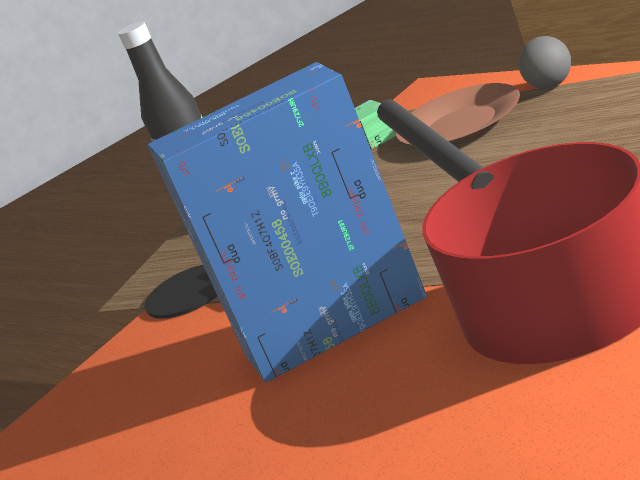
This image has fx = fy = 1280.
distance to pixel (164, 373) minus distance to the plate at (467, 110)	-10.7 in.
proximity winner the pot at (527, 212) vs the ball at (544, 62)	The pot.
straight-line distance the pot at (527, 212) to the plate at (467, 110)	14.8 in.
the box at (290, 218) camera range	40.3 in.
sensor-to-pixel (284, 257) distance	40.6 in.
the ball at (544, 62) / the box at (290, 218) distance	18.1 in.
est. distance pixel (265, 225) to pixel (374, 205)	3.7 in.
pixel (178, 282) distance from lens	50.9 in.
